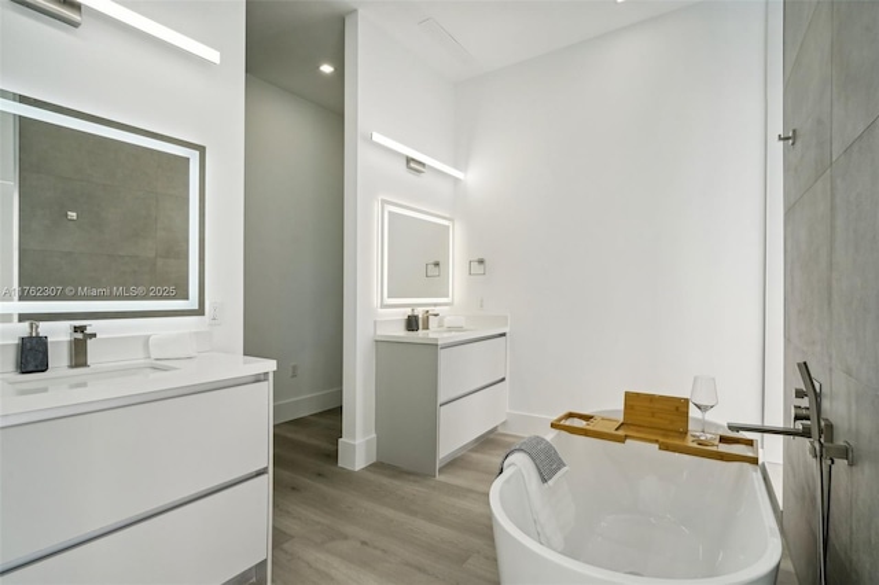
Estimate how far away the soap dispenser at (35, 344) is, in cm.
148.9
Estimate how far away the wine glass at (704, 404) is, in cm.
188.1
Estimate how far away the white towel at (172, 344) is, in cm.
183.2
